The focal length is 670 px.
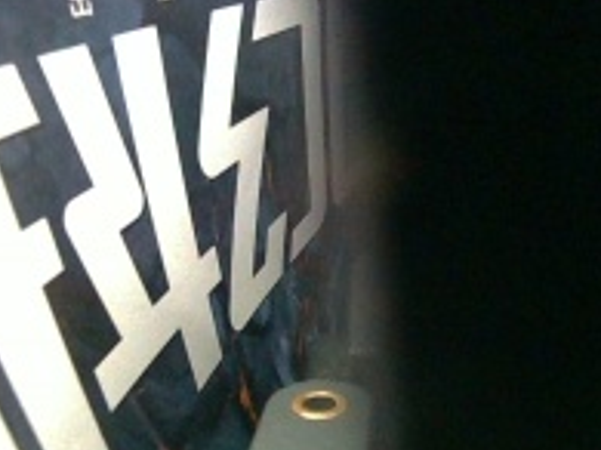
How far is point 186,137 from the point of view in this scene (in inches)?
2.47

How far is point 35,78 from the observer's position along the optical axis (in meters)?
0.04

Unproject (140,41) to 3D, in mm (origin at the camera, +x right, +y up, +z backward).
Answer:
(-12, 14, -55)

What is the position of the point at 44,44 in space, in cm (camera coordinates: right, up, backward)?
(-1.6, 1.1, -4.5)

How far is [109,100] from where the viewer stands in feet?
0.17

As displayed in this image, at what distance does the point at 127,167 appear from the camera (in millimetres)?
55

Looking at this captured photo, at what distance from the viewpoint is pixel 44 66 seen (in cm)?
4.5

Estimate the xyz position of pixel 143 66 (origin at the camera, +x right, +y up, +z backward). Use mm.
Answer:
(-12, 12, -55)

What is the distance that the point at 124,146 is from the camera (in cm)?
5.4

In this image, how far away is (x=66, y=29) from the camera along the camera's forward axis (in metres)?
0.05

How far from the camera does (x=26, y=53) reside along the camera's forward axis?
44 mm

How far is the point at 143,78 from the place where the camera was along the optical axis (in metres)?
0.06
